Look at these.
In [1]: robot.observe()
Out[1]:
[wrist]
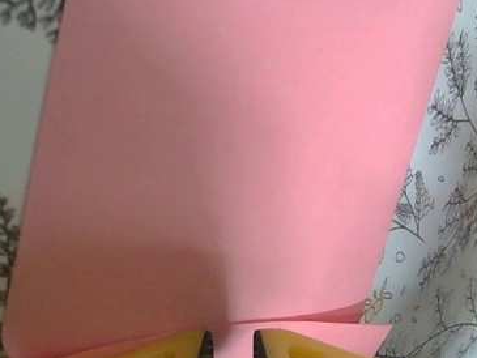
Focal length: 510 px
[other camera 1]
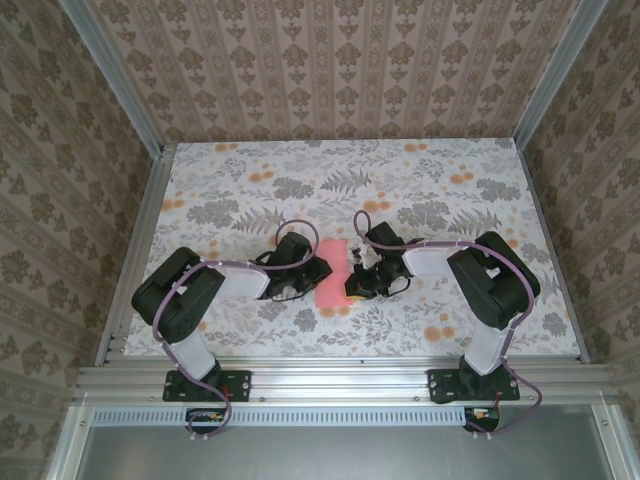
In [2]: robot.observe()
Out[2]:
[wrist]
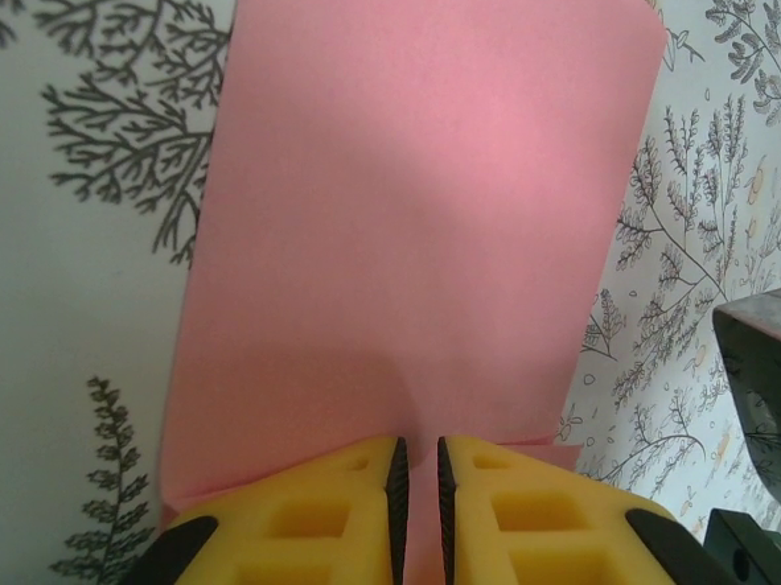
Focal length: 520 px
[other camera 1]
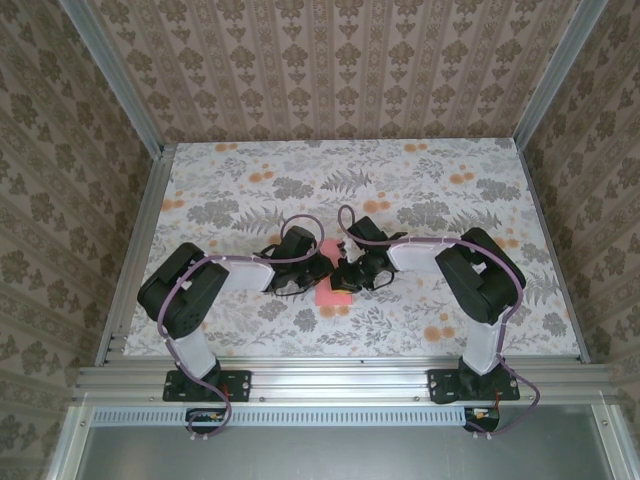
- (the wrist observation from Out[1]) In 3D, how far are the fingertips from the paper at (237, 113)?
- 4.4 cm
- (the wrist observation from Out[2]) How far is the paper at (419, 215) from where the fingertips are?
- 4.4 cm
